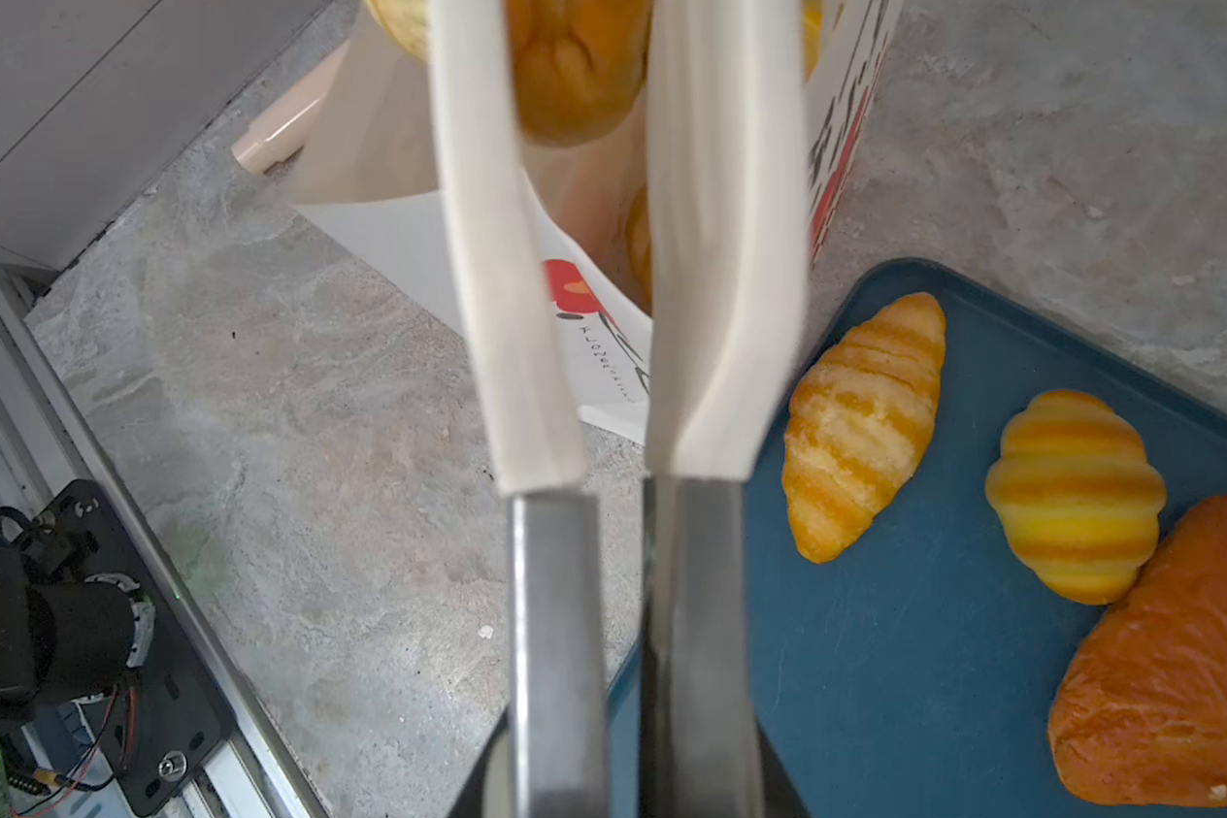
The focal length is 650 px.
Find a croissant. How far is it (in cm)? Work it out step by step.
Position in the image: (862, 409)
Edges: (839, 554), (879, 311)
Apparent span = sqrt((879 - 839)^2 + (554 - 311)^2) = 246 px
True span: about 11.9 cm
Depth = focal length * true span / apparent span = 650 * 11.9 / 246 = 31.4 cm
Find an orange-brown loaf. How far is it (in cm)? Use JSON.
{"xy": [1199, 707], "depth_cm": 26.8}
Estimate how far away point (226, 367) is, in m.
0.455
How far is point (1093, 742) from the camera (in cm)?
28.3
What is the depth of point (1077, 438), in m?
0.301
